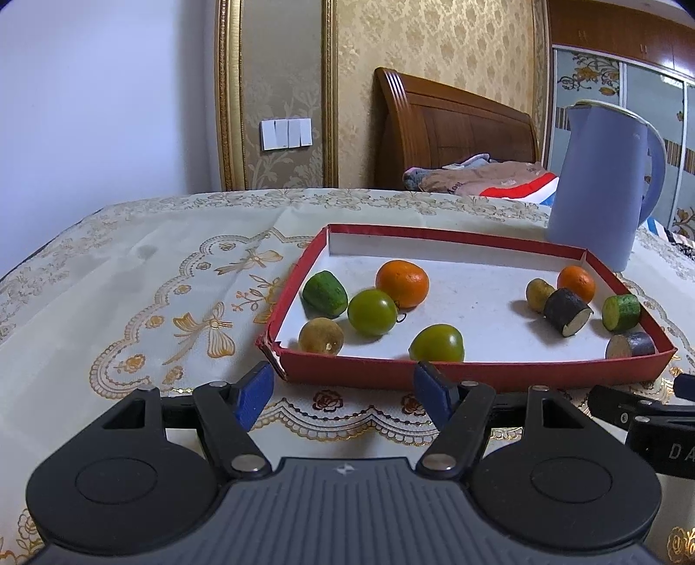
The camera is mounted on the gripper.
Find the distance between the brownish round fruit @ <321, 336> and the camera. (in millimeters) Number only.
209
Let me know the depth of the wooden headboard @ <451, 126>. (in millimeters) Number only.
1328
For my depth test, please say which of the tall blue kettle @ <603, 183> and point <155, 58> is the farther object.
point <155, 58>
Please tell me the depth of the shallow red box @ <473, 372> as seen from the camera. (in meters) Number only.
0.171
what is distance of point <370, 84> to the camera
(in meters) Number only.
1.063
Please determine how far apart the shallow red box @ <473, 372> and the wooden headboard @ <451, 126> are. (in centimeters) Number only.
147.4
